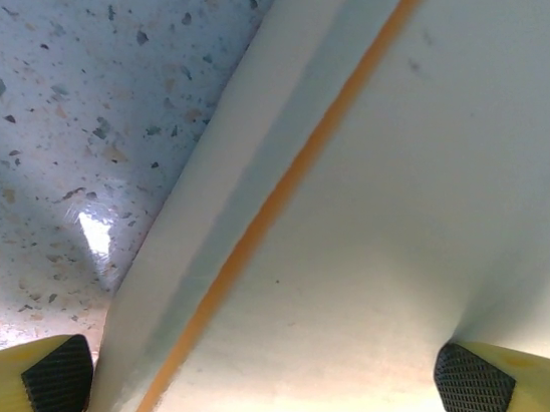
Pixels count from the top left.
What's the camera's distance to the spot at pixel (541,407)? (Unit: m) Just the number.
0.062
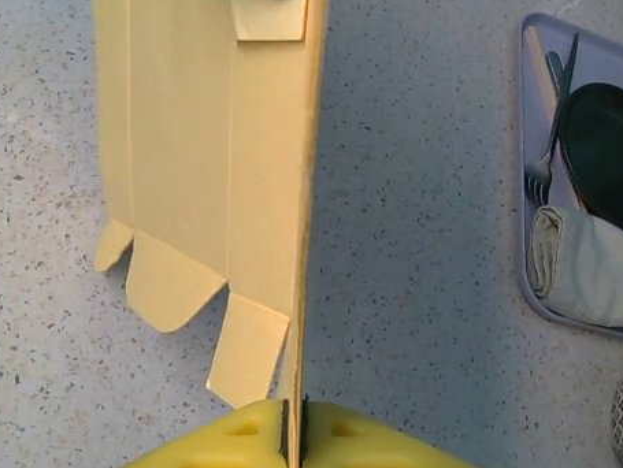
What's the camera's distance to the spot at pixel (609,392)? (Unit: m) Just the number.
0.426
